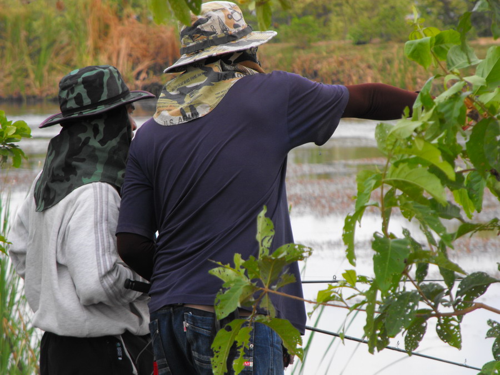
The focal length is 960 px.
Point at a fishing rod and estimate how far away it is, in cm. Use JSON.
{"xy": [146, 287], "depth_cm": 285.1}
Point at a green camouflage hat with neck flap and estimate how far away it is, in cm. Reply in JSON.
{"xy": [87, 134], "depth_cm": 294.3}
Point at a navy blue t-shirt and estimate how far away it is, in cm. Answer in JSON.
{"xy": [223, 182], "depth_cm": 257.8}
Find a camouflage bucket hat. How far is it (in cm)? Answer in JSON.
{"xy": [92, 93], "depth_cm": 294.5}
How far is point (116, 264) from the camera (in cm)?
283.5
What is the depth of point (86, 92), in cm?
294.5
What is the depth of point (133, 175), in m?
2.75
